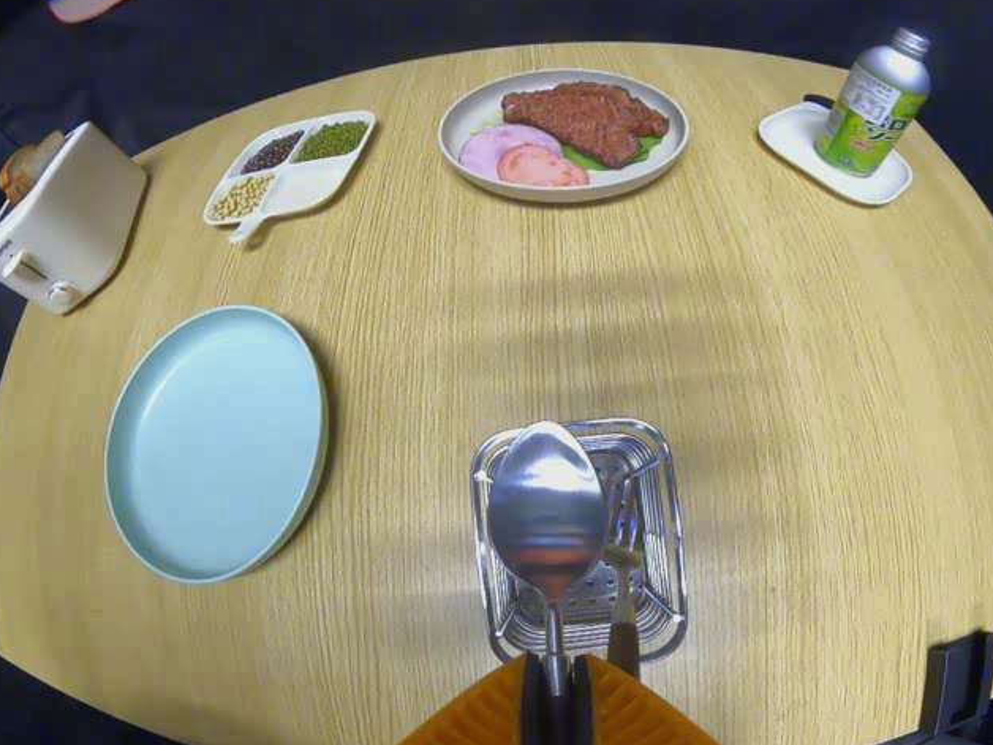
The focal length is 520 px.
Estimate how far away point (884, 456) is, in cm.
28.8
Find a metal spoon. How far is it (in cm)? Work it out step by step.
Pixel: (549, 513)
Edges: (513, 572), (603, 538)
Apparent size = sqrt((603 - 513)^2 + (572 - 538)^2) = 96 px
Physical size ≈ 2.8 cm
Depth = focal length * physical size / apparent size = 520 * 2.8 / 96 = 15.2 cm
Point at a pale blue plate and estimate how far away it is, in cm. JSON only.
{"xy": [218, 426], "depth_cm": 31.0}
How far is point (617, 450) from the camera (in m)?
0.292
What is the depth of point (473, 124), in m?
0.365
